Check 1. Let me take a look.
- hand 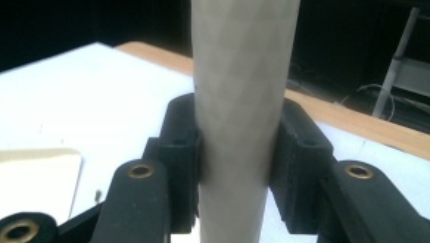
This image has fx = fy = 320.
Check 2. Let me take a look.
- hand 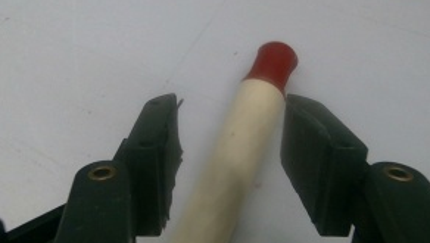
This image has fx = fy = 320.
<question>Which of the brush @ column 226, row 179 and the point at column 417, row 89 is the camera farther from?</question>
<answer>The point at column 417, row 89.</answer>
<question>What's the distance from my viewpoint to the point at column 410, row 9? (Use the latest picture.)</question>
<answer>21.5 cm.</answer>
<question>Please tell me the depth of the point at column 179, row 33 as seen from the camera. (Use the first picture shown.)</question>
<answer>152.9 cm.</answer>
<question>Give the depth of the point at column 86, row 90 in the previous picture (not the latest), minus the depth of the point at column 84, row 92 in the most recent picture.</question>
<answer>28.6 cm.</answer>
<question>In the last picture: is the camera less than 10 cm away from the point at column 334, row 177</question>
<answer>Yes.</answer>
